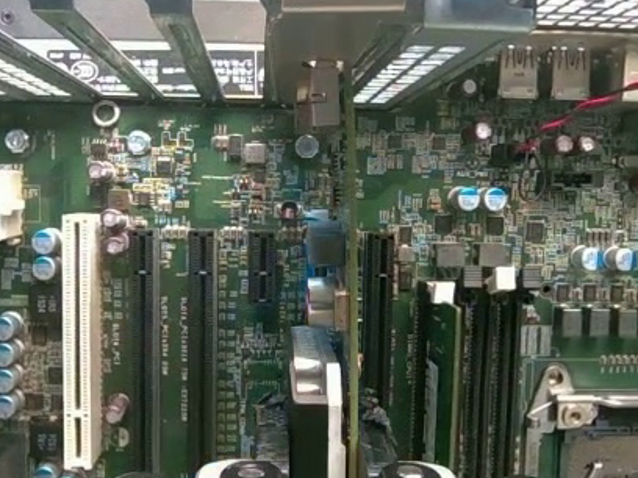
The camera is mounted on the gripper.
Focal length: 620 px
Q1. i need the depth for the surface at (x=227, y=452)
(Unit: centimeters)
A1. 22.1cm or so.

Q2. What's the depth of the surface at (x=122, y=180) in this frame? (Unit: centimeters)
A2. Roughly 21.1cm from the viewpoint.

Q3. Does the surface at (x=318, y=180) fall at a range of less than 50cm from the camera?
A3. yes

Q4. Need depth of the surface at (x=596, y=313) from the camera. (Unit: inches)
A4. Somewhere near 8.9in.

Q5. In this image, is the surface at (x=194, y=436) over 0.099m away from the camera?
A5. yes

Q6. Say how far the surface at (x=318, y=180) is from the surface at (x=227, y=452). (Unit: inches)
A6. I'd say 4.1in.

